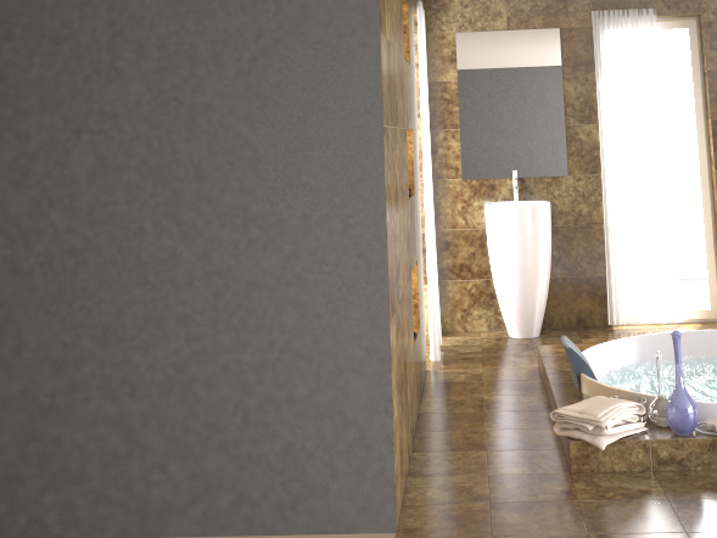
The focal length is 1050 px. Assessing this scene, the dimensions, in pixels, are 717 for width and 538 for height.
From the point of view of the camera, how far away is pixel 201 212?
4.06 meters

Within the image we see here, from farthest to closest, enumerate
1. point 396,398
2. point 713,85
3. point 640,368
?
1. point 713,85
2. point 640,368
3. point 396,398

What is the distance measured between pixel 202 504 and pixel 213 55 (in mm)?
1612

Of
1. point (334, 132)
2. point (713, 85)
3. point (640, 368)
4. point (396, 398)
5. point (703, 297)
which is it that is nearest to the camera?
point (334, 132)

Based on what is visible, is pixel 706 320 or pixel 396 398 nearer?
pixel 396 398

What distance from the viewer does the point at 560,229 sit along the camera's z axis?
771 cm

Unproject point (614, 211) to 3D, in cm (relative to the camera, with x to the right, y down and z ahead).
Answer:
(182, -39, 762)

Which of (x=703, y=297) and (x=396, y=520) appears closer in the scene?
(x=396, y=520)

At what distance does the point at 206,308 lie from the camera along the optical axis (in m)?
4.10

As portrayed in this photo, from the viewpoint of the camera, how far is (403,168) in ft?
16.6

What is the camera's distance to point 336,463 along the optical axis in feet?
13.5

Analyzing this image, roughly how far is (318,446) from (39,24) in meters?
1.89

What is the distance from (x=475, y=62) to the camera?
762cm

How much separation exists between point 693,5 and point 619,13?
548 millimetres

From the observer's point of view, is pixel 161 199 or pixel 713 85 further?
pixel 713 85

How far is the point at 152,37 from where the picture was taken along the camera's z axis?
13.1ft

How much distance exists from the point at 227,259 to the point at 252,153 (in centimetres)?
40

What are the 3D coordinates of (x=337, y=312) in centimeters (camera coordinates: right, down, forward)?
(-7, 15, 405)

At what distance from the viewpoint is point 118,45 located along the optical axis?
158 inches

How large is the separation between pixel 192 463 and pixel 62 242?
3.05ft

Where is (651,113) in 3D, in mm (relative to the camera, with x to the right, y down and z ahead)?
(2115, -1076, 7509)

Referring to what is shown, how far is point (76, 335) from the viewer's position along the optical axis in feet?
13.7

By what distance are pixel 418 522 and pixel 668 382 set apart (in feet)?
6.72
